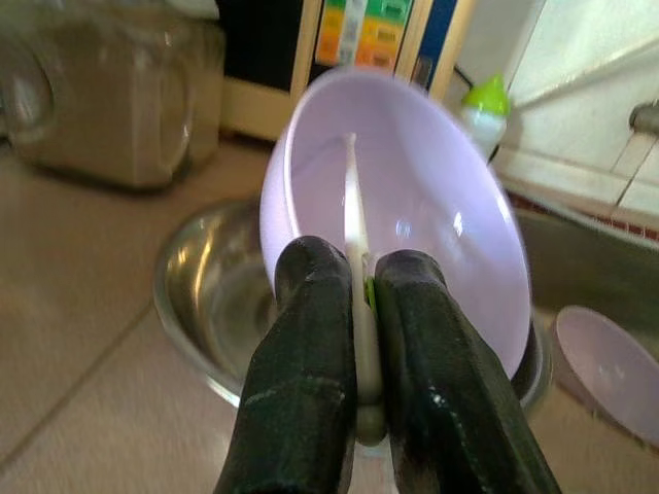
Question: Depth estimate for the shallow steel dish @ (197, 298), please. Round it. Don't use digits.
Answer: Nineteen centimetres

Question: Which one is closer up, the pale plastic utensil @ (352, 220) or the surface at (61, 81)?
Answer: The pale plastic utensil @ (352, 220)

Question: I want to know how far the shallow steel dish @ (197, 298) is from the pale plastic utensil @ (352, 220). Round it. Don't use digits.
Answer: Nine centimetres

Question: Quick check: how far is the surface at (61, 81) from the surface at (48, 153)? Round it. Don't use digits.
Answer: Five centimetres

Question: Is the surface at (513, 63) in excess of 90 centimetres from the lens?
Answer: No

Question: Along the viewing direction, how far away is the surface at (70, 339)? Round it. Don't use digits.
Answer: Seventeen centimetres

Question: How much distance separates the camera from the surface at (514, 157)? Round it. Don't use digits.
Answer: Fifty-one centimetres

